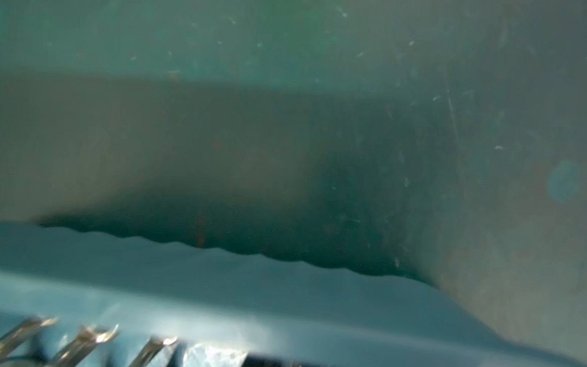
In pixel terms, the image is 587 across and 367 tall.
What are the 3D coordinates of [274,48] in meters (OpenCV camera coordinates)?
(-0.008, -0.051, 0.107)

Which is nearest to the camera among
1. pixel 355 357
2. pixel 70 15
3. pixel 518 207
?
pixel 355 357

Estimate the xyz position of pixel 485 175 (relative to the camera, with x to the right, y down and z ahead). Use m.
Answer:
(0.073, -0.003, 0.097)

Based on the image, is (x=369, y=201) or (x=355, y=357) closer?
(x=355, y=357)

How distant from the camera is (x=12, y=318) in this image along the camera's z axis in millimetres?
112

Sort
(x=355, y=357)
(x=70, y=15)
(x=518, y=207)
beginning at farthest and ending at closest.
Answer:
(x=70, y=15)
(x=518, y=207)
(x=355, y=357)

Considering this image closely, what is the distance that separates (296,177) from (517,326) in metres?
0.100

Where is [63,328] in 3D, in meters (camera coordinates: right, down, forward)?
(-0.099, 0.058, 0.109)

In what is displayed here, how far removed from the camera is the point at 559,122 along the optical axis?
9.5cm

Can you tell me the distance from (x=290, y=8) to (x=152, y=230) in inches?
4.06

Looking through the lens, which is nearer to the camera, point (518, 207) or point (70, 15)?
point (518, 207)

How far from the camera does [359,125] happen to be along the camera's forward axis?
103 mm

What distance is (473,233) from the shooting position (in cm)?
9.7

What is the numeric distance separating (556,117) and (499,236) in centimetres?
4.6

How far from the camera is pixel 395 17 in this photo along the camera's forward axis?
0.103 meters

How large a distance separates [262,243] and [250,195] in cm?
1.9

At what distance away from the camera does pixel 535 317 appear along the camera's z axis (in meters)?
0.095

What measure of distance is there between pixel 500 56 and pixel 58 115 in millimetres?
183

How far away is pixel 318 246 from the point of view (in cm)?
10.3

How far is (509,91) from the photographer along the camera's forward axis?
0.097 meters

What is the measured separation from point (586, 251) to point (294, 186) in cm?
11.2

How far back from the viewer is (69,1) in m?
0.116
